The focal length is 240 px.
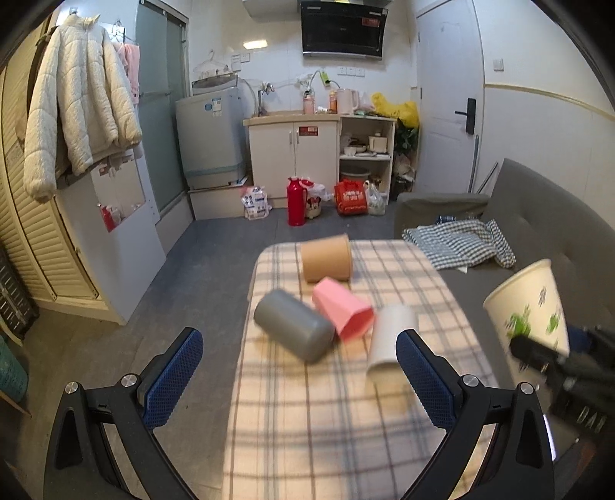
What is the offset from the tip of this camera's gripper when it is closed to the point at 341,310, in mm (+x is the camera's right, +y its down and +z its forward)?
(60, 31, 196)

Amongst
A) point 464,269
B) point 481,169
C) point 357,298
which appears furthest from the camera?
point 481,169

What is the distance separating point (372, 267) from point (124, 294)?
1211 mm

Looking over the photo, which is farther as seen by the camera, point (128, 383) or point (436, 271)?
point (436, 271)

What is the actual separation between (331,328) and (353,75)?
90.24 inches

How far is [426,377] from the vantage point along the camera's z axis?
0.247 ft

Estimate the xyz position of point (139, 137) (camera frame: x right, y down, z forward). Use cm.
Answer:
(-65.7, -52.1, 71.2)

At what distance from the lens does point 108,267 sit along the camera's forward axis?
88.5 centimetres

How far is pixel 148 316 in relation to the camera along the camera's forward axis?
1.043 metres

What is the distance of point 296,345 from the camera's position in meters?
0.293

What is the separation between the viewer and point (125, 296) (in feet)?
3.311

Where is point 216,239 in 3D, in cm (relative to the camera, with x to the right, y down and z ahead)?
(-59.5, -17.4, 165.2)

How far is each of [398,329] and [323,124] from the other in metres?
1.765

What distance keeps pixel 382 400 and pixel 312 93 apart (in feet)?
7.463

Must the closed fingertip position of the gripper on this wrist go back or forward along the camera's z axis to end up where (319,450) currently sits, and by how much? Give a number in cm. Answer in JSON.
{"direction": "forward", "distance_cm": 8.3}

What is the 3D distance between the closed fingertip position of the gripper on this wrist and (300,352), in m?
0.182

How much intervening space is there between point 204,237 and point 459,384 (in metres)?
1.821

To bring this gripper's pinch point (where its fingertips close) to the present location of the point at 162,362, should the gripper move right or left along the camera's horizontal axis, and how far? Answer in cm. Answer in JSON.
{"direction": "left", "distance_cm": 5.3}

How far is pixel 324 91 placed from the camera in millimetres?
1739

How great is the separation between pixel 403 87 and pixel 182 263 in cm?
244.8

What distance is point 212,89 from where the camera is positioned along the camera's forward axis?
157.5 centimetres

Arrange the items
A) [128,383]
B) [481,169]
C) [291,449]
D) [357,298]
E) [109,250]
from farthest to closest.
1. [481,169]
2. [109,250]
3. [357,298]
4. [291,449]
5. [128,383]

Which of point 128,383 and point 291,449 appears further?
point 291,449

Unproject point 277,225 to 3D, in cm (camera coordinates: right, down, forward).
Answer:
(-15.9, -28.2, 177.7)

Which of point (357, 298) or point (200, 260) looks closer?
point (357, 298)

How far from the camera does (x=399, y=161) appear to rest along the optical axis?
1.949 metres

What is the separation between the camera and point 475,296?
0.659 m
